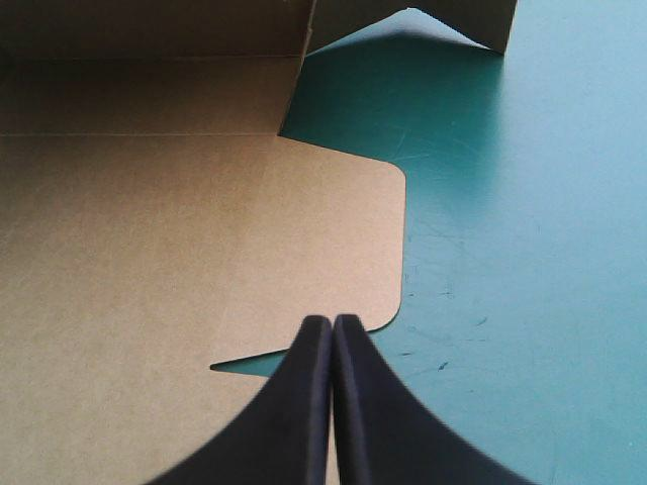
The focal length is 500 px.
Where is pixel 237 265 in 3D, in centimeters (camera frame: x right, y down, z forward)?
(-5.1, 2.8, 30.0)

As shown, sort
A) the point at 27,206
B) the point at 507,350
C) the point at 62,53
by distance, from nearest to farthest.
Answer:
the point at 507,350, the point at 27,206, the point at 62,53

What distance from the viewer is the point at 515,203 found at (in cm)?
30.9

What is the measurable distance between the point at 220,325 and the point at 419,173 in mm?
160

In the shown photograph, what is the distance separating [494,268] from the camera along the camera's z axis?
283 millimetres

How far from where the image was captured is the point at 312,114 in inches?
14.82

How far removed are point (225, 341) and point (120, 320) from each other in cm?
6.4

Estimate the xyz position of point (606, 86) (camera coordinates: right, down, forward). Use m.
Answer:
(0.205, -0.096, 0.364)

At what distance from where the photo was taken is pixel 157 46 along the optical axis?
0.422 meters

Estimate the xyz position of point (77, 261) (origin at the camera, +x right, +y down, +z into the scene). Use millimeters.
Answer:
(-152, 26, 312)

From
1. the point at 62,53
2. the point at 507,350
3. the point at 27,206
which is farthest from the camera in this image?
the point at 62,53

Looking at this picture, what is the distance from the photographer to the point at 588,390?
239 mm

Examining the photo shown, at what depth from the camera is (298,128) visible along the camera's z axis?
0.368 meters

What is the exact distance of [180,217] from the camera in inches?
12.86

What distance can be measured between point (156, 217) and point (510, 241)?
8.73 inches

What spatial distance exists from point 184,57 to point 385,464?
0.424 meters

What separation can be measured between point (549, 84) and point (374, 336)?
0.239 metres

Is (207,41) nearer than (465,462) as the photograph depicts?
No

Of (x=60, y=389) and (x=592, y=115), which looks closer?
(x=60, y=389)

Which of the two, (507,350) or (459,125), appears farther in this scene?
(459,125)

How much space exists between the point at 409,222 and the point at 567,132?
0.131m

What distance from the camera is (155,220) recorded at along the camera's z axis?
32.7 cm

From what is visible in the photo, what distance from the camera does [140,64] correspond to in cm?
43.3
